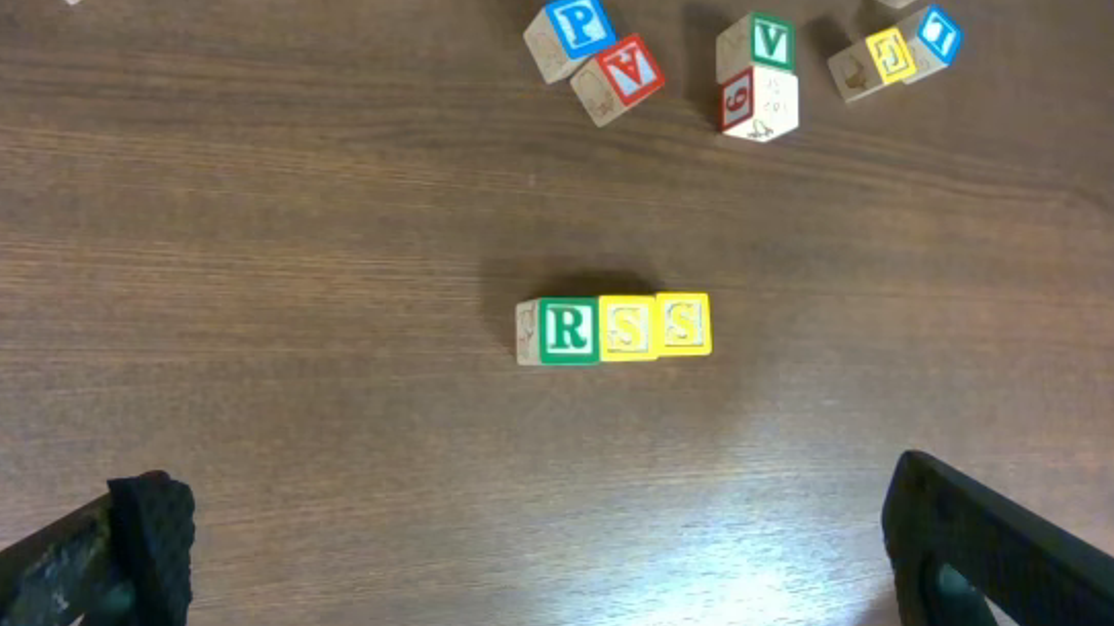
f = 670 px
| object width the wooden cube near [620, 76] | 41 millimeters |
